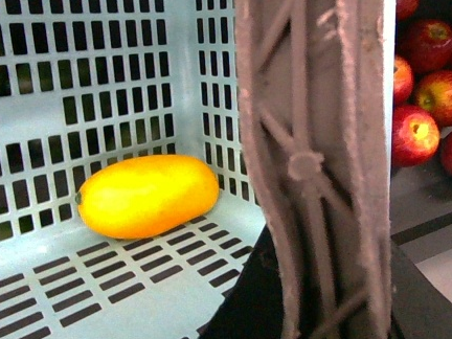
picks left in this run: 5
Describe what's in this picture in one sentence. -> A gripper finger hangs over a pale slotted basket holding a yellow-orange mango, with several red apples off to the right.
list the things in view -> basket, mango, apples, gripper
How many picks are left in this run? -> 5 picks
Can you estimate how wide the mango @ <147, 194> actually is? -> The mango @ <147, 194>: about 0.060 m.
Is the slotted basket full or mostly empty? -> mostly empty
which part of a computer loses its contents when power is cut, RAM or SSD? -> RAM
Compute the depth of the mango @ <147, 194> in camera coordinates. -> 0.298 m from the camera.
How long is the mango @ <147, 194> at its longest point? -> 0.103 m or so.
